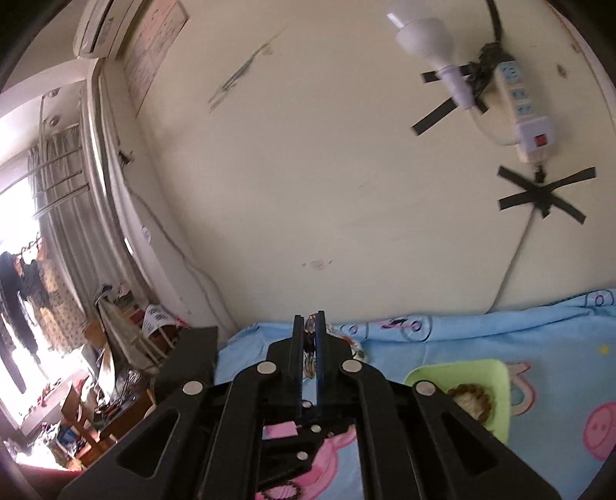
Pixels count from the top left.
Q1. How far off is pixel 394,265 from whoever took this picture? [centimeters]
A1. Approx. 45.2 centimeters.

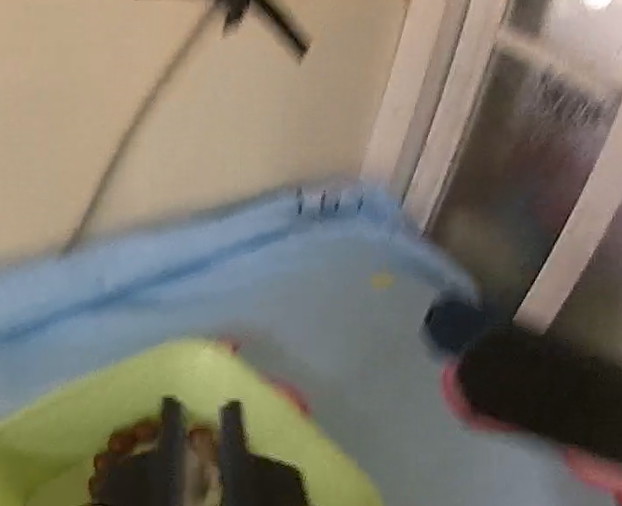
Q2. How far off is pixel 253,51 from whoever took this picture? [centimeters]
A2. Approx. 43.8 centimeters.

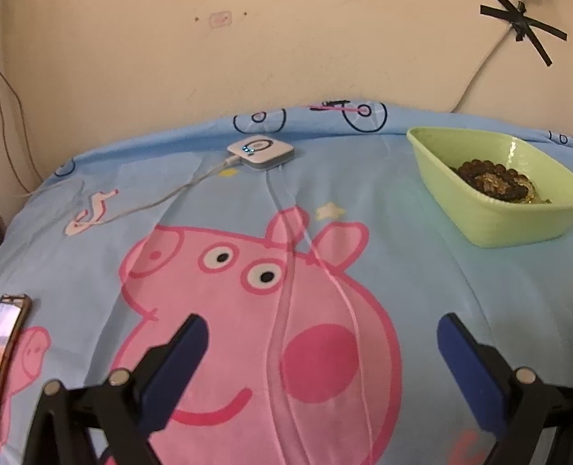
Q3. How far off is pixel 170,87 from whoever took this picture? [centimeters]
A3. Approx. 39.4 centimeters.

